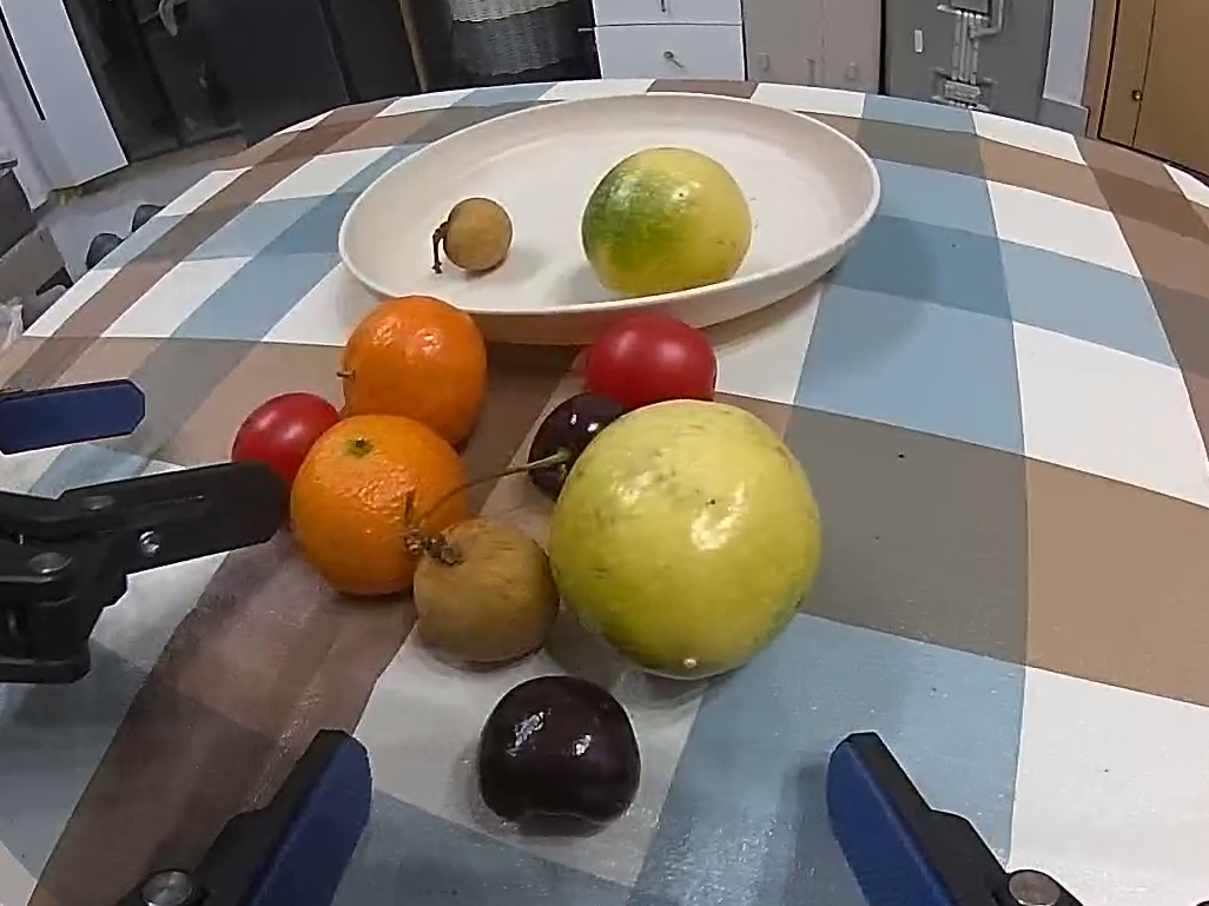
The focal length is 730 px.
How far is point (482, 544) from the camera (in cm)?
13.4
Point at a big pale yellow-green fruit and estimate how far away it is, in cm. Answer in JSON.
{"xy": [682, 535], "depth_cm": 10.8}
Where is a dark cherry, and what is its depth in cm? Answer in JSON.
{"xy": [559, 747], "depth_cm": 11.1}
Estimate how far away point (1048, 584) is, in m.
0.14
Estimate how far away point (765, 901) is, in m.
0.11
